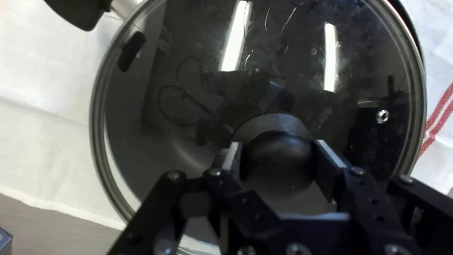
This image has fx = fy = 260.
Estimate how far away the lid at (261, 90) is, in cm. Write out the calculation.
Real size ≈ 24.3 cm
Endpoints: (91, 117), (422, 65)
Size in pixels = √((422 - 91)² + (117 - 65)²) = 335 px
Depth = focal length × real size / size in pixels = 260 × 24.3 / 335 = 18.9 cm
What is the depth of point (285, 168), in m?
0.151
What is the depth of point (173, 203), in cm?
10.0
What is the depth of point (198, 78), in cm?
18.8
